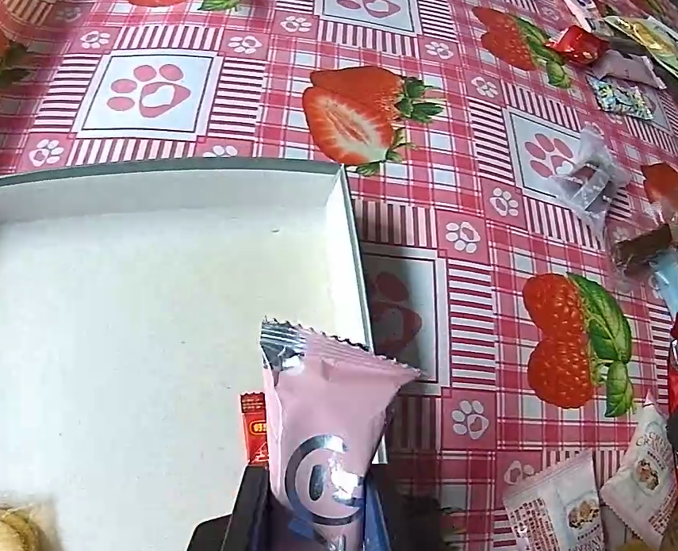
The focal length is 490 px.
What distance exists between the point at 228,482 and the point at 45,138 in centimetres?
20.2

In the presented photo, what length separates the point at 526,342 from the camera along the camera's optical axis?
236 millimetres

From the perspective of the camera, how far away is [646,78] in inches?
14.42

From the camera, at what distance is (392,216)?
0.247 meters

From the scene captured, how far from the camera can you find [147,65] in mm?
254

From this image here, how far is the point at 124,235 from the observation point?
208 mm

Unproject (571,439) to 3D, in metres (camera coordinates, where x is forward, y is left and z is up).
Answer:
(0.222, -0.122, -0.080)

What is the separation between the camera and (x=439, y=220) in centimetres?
25.0

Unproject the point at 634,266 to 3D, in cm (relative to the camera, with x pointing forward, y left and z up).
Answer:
(26.1, -18.1, 1.2)

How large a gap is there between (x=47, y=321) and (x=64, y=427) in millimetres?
48

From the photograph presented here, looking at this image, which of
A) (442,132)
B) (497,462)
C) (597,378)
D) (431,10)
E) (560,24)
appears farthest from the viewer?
(560,24)

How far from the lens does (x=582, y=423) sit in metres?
0.227

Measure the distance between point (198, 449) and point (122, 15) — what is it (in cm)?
27.7

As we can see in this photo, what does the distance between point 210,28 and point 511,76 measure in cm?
20.6

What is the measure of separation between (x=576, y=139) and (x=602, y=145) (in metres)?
0.022

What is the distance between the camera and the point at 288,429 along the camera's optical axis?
103 mm

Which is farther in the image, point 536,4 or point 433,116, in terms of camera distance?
point 536,4

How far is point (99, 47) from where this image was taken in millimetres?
255

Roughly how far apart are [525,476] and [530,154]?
194 mm

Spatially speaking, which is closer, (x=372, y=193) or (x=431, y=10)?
(x=372, y=193)

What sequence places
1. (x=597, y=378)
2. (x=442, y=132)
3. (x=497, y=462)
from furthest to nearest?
(x=442, y=132) → (x=597, y=378) → (x=497, y=462)

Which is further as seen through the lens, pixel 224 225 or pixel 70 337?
pixel 224 225

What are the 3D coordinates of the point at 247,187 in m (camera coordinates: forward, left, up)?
(0.214, 0.040, 0.040)
